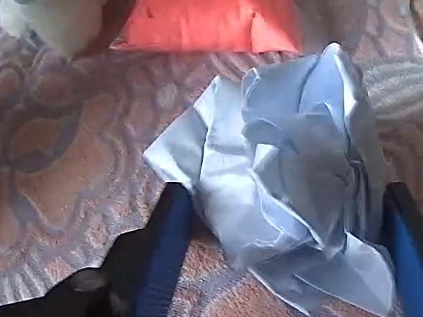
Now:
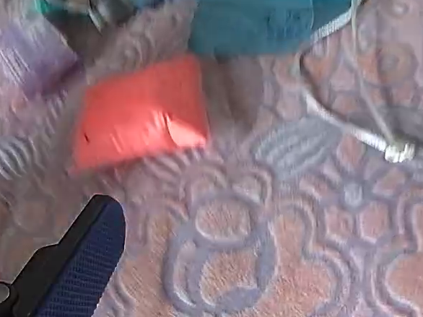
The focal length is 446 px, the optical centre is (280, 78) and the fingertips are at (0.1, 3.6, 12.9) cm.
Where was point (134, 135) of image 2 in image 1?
[209, 23]
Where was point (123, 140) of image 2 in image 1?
[193, 26]
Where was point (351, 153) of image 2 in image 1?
out of view
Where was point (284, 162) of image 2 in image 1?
[383, 103]
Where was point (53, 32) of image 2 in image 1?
out of view
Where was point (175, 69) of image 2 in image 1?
out of view
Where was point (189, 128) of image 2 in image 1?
[279, 33]
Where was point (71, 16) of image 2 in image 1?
out of view
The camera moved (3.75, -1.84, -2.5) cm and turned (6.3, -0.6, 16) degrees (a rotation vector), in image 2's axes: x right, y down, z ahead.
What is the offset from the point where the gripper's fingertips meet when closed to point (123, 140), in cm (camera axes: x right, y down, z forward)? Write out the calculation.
Same point in image 1: (193, 26)
Lens distortion: too large to triangulate
Depth by eye ≈ 17.2 cm
Right of the camera ≈ -6.4 cm
Down from the camera ≈ 2.5 cm
Offset = (right, down, depth) - fingertips = (-6.4, 2.5, 17.2) - (0.1, 3.6, 12.9) = (-6.5, -1.1, 4.3) cm
Would closing now pinch that exact spot? no
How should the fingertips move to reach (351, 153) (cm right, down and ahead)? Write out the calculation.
Same point in image 1: out of view, so can't triangulate
Depth by eye ≈ 16.5 cm
Right of the camera = (x - centre x) × depth / focal length = (351 - 280) × 16.5 / 446 = 2.6 cm
Down from the camera = (y - centre y) × depth / focal length = (153 - 78) × 16.5 / 446 = 2.8 cm
Offset = (right, down, depth) - fingertips = (2.6, 2.8, 16.5) - (0.1, 3.6, 12.9) = (2.5, -0.8, 3.6) cm
Would closing now pinch that exact spot? no
